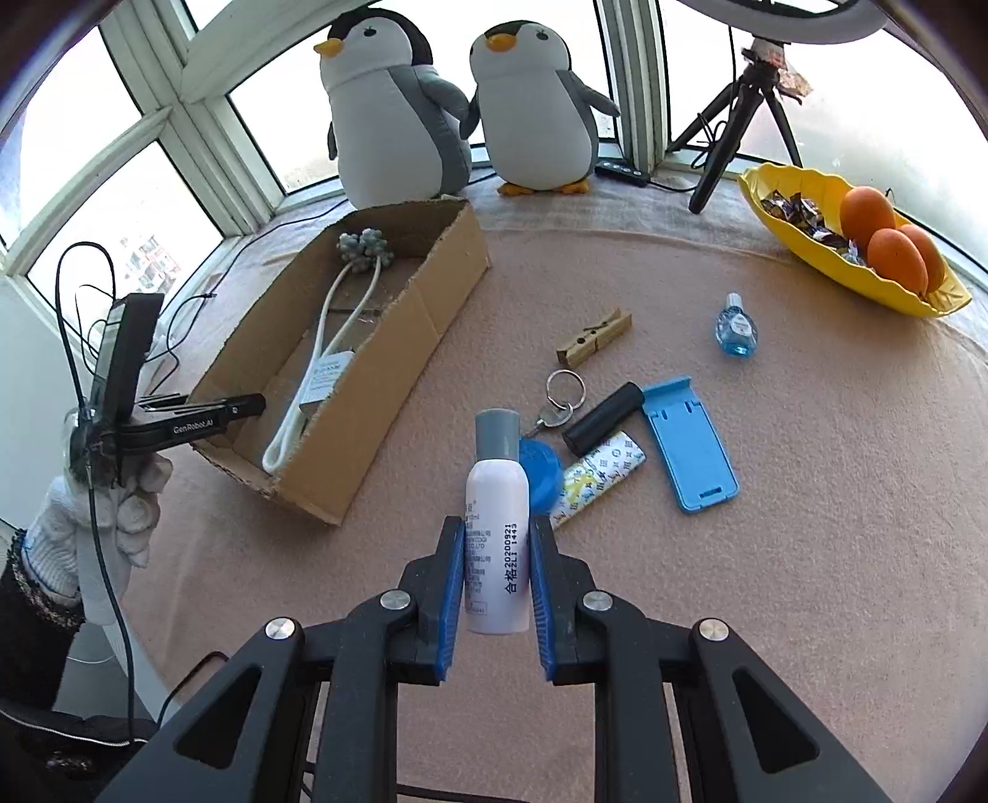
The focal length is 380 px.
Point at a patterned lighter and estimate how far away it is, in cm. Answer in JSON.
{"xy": [596, 479], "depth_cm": 19.1}
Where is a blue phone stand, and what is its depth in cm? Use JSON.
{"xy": [691, 445], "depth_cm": 19.3}
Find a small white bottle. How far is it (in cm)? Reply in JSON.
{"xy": [497, 525], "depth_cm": 10.6}
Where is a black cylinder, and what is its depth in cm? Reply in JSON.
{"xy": [602, 417], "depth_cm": 20.4}
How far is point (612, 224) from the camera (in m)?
0.31
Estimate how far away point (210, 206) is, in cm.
49.8
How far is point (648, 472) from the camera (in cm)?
19.6
